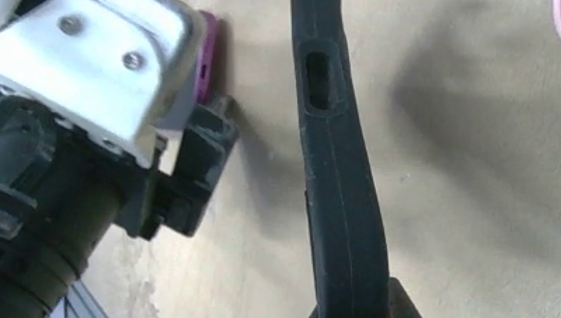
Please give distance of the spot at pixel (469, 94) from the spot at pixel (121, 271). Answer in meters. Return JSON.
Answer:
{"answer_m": 0.442}
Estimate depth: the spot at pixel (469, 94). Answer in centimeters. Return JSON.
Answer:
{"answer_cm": 20.8}
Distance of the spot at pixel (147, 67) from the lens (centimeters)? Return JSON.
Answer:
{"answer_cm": 19.9}
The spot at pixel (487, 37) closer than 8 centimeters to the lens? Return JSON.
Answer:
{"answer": false}
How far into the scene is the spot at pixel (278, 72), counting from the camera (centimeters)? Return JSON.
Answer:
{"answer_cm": 32.1}
